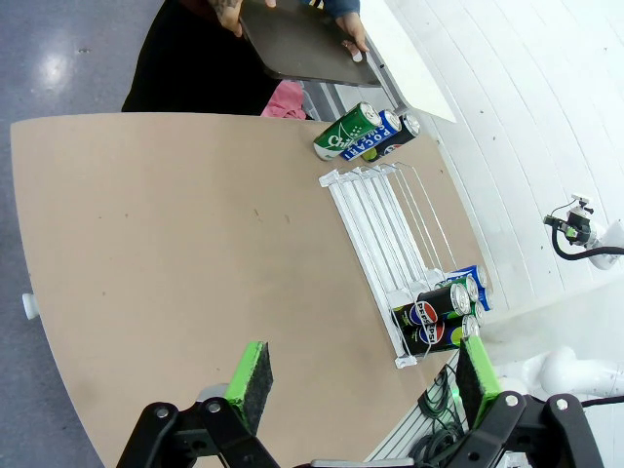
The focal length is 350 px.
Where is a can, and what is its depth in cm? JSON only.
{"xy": [363, 119], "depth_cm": 56.3}
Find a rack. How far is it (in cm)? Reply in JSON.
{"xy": [386, 210], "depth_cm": 74.5}
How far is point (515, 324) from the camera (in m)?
1.901
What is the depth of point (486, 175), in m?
1.899
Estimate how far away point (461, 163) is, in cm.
198.7
